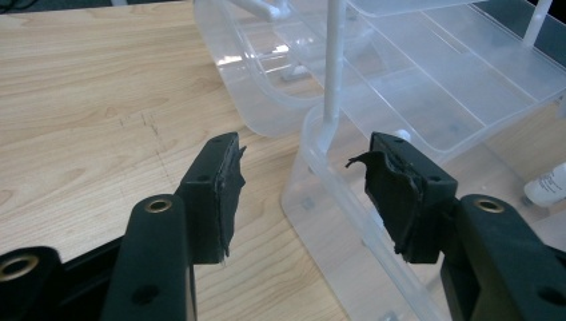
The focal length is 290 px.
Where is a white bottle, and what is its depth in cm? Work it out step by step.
Pixel: (547, 186)
Edges: (543, 175), (556, 201)
Size in the image = √((556 − 543)² + (201 − 175)²) = 29 px
Physical size ≈ 3.0 cm
Distance = focal length × physical size ÷ size in the image = 290 × 3.0 ÷ 29 = 30.0 cm
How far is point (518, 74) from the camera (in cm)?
26.2
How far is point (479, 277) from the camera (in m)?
0.060
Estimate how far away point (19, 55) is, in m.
0.310
